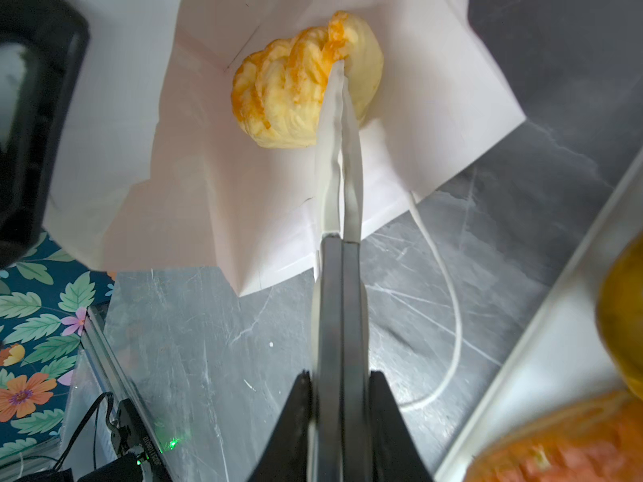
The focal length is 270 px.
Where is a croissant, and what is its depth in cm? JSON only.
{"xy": [280, 79], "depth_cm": 16.0}
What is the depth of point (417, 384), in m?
0.182
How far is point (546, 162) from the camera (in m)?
0.152
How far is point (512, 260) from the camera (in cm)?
15.8
